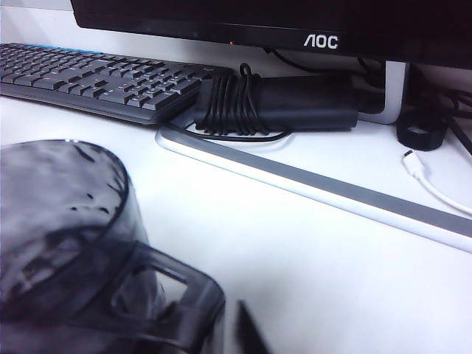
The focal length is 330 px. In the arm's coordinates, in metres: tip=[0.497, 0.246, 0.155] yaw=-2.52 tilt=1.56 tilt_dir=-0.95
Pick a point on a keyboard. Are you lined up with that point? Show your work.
Keyboard: at (138, 90)
Spot straight below the gripper: (208, 306)
Offset right in the picture ≈ -0.101 m
Offset up in the picture ≈ 0.270 m
Picture right, in the arm's axes = (cos(yaw), sin(yaw)) = (cos(-2.52), sin(-2.52)) = (-0.813, -0.582)
Picture up, in the arm's axes = (-sin(yaw), cos(yaw)) = (0.582, -0.813)
Move = offset right × picture right + offset up × picture up = -0.101 × (-0.813, -0.582) + 0.270 × (0.582, -0.813) = (0.239, -0.161) m
New position = tip + move = (0.497, 0.246) + (0.239, -0.161) = (0.736, 0.085) m
Length of the move = √(0.239² + (-0.161)²) = 0.288 m
Lined up (within 0.02 m)? 0.288 ≥ 0.02, so no
